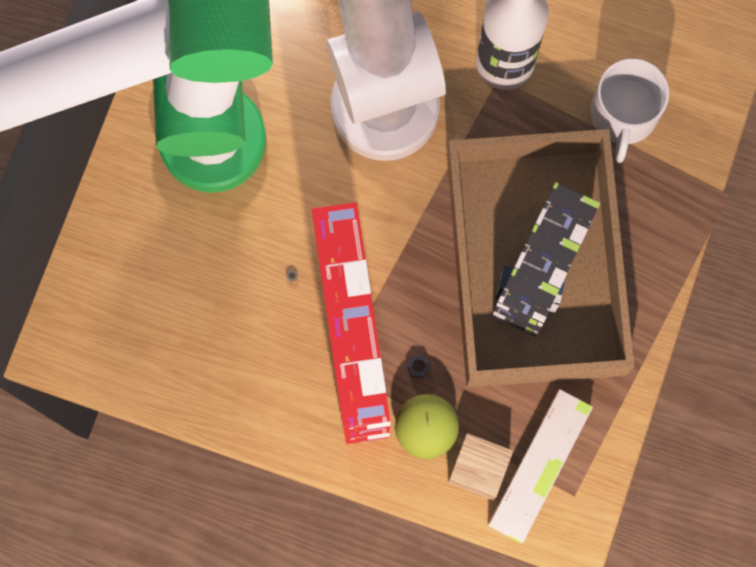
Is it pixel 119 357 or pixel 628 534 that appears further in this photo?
pixel 628 534

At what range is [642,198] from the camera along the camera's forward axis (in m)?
2.18

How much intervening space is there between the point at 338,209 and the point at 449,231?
0.23 metres

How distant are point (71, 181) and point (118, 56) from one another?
413 millimetres

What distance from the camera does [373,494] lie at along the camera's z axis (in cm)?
210.6

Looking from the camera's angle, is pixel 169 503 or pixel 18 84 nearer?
pixel 18 84

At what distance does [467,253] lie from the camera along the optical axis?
2161mm

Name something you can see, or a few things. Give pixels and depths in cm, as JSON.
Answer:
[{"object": "box", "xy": [540, 466], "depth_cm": 207.5}]

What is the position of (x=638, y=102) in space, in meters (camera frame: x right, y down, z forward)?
(0.336, -0.234, 2.199)

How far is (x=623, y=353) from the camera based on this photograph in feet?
6.82

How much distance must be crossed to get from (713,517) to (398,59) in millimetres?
1145

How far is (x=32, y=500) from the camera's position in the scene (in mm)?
2763

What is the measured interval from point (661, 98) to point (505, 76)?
201 mm

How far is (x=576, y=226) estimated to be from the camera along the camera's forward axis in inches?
81.05

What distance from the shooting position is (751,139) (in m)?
2.88

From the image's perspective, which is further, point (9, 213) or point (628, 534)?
point (628, 534)

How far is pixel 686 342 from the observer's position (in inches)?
110.84

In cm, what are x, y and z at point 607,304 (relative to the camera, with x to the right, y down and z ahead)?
(29.0, 2.6, 214.8)
